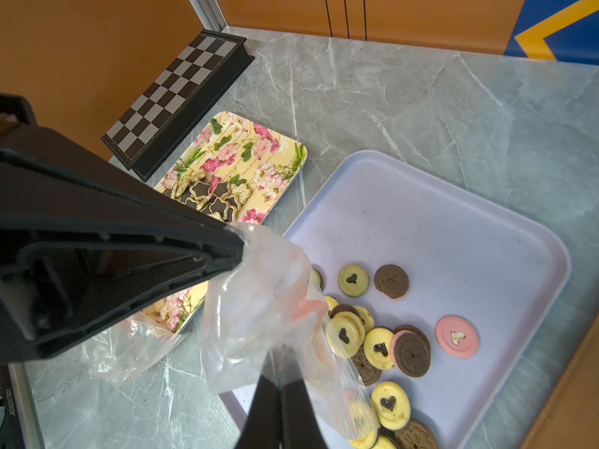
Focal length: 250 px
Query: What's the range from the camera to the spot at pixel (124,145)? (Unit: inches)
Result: around 17.7 inches
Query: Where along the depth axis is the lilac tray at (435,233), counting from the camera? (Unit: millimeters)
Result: around 270 millimeters
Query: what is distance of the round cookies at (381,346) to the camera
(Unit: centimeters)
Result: around 22.7 centimeters
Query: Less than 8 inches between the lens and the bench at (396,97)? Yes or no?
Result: no
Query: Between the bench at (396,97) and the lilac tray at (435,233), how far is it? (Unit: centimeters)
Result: around 19.3 centimeters
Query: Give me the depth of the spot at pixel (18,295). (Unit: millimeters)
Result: around 71 millimeters
